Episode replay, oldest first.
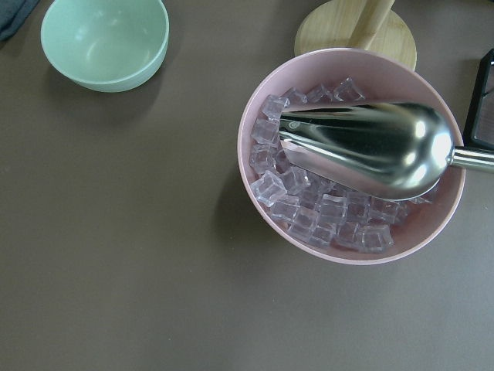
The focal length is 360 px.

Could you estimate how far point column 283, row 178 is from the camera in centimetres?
roughly 33.5 centimetres

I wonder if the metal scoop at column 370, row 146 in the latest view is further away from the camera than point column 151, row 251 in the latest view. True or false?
false

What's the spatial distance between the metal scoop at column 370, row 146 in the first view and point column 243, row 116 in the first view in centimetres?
roughly 11.0 centimetres

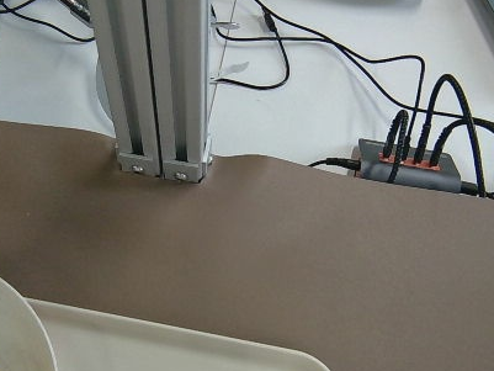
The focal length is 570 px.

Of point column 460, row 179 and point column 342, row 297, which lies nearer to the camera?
point column 342, row 297

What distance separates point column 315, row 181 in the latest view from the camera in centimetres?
roughly 44.1 centimetres

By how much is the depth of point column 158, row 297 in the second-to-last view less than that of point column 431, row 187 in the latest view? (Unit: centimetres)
16.9 centimetres

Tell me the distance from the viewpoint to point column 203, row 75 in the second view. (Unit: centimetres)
roughly 34.1 centimetres

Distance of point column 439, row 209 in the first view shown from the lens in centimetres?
roughly 31.2 centimetres

